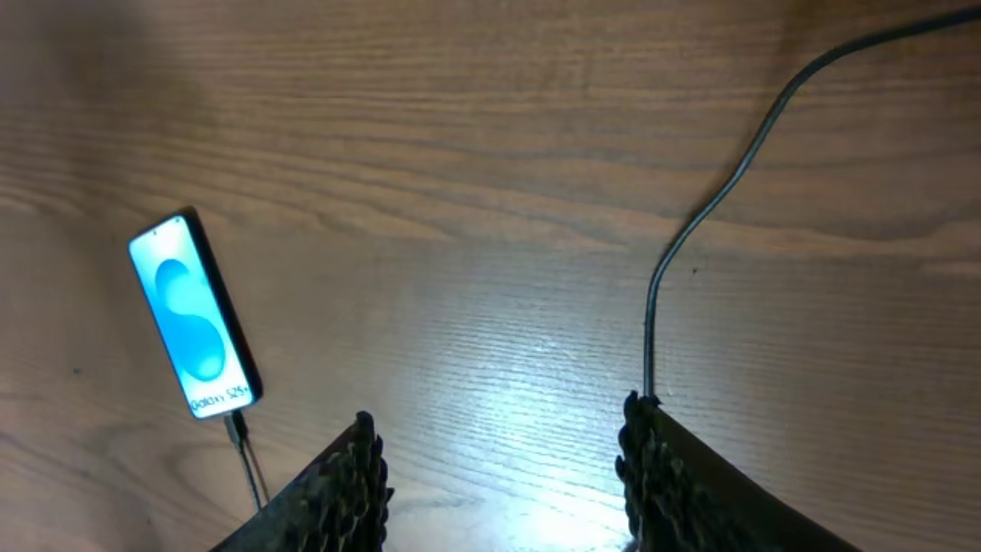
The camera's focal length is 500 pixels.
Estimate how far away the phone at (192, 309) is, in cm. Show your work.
Real size ≈ 15.7 cm
Endpoints: (159, 222), (230, 410)
Size in pixels = √((230 - 159)² + (410 - 222)²) = 201 px
Depth = focal length × real size / size in pixels = 500 × 15.7 / 201 = 39.1 cm
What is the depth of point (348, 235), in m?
0.339
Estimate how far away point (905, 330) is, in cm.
24.5
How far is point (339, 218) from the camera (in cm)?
34.0
